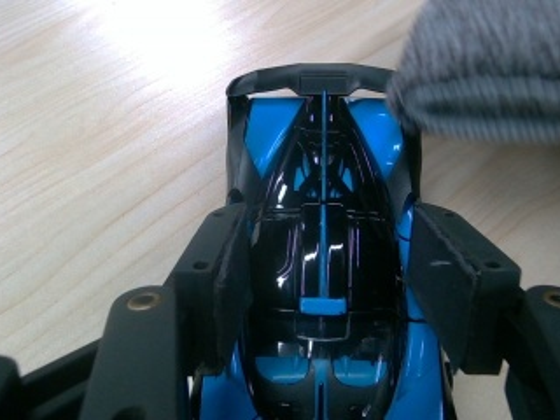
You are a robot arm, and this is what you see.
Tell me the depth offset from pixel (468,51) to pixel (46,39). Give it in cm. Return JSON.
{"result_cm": 10.8}

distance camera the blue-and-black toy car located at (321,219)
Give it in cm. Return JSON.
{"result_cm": 9.3}

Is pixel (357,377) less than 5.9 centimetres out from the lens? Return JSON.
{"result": false}

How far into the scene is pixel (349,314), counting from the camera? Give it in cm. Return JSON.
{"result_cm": 8.5}

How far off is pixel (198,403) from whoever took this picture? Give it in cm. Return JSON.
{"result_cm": 8.1}

